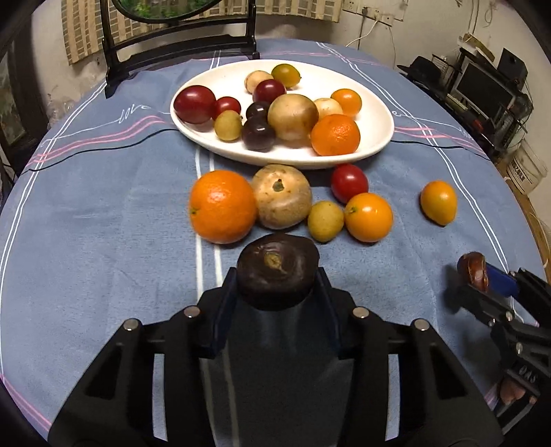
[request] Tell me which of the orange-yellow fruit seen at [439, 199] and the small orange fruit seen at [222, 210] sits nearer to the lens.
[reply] the small orange fruit
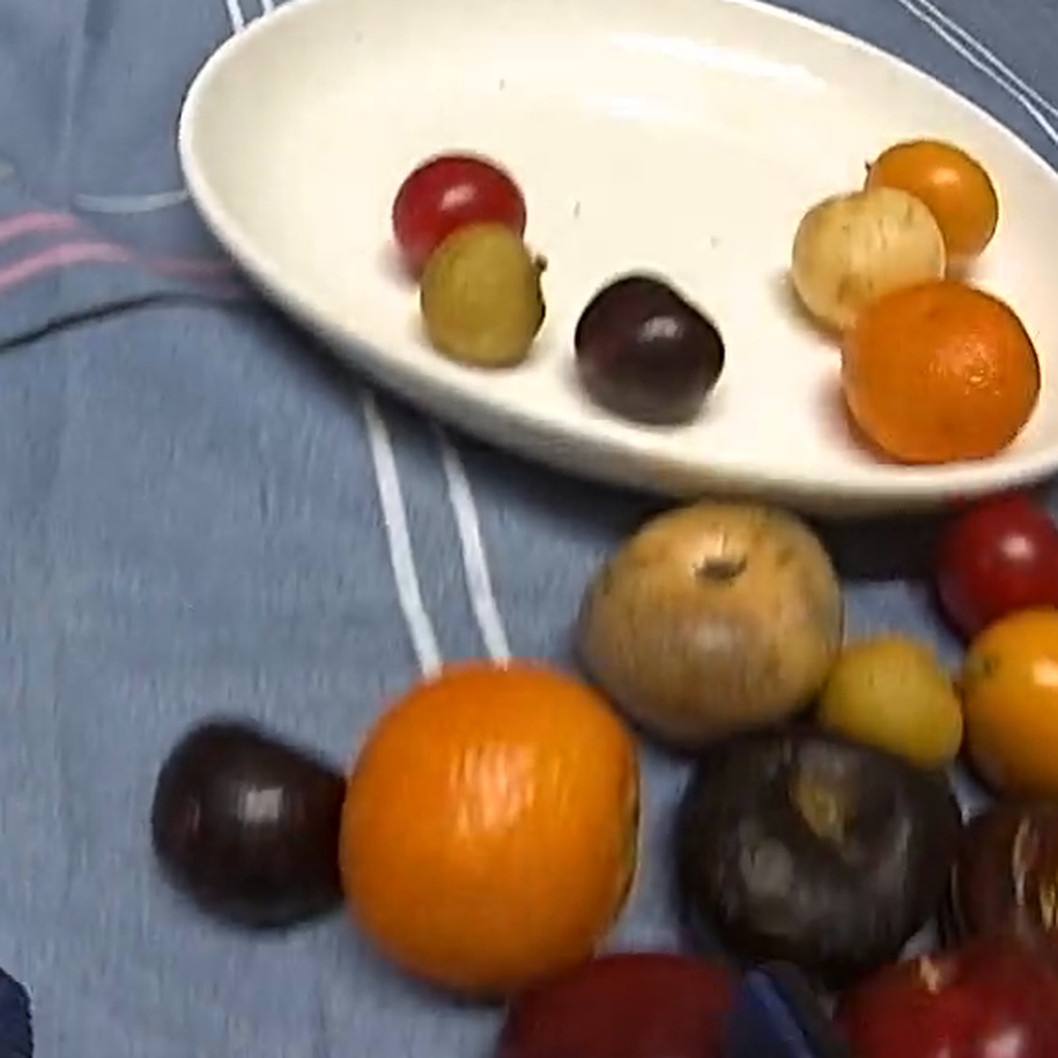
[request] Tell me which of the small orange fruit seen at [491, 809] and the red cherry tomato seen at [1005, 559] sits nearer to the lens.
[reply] the small orange fruit
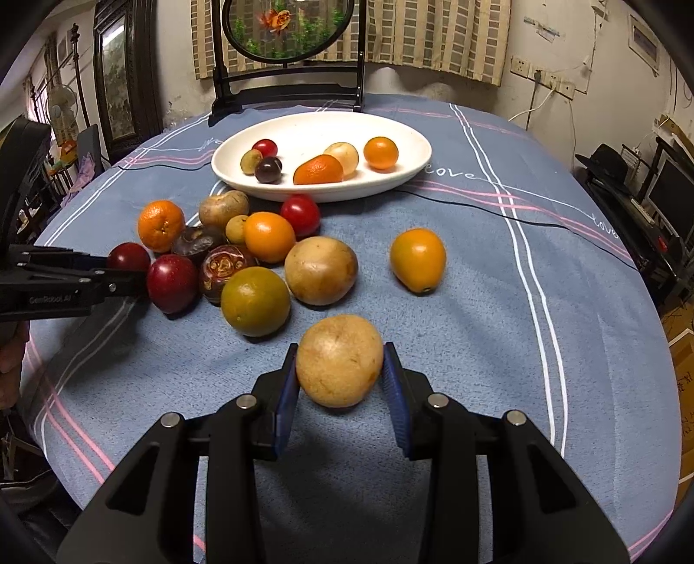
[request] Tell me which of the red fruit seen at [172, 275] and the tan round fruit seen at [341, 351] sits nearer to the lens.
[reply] the tan round fruit
